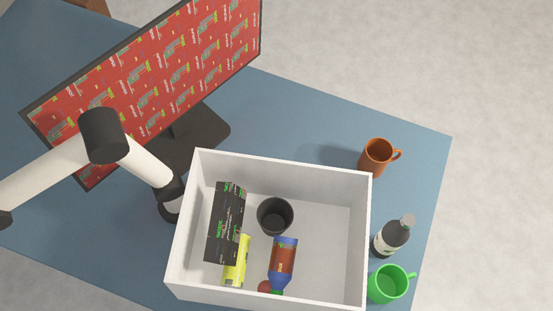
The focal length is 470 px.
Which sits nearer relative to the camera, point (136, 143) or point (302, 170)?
point (136, 143)

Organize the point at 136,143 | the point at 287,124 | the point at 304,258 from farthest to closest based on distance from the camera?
the point at 287,124
the point at 304,258
the point at 136,143

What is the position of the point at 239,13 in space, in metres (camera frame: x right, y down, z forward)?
(-0.085, -0.329, 1.087)

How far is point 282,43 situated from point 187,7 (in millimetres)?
1725

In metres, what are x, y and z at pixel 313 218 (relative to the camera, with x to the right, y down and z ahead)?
(0.096, 0.163, 1.224)

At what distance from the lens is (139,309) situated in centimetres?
196.6

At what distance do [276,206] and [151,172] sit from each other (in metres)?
0.367

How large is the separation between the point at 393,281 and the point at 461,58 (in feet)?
6.083

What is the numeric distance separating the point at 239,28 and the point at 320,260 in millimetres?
604

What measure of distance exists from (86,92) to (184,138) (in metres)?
0.442

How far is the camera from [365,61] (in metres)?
2.586

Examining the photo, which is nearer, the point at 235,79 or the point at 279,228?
the point at 279,228

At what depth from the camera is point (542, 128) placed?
245.8 centimetres

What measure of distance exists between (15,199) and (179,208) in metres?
0.412

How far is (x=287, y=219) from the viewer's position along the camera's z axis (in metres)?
1.180

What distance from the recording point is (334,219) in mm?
1225

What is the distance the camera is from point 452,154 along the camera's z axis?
2.363 m

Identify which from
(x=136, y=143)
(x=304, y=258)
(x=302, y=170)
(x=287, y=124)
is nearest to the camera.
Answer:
(x=136, y=143)

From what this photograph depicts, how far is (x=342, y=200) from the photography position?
120.5 cm

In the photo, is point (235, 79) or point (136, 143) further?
point (235, 79)

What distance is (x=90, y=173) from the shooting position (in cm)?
106.4

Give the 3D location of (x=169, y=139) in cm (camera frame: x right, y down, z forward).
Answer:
(-29.4, -4.5, 129.3)

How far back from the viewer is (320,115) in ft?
4.470
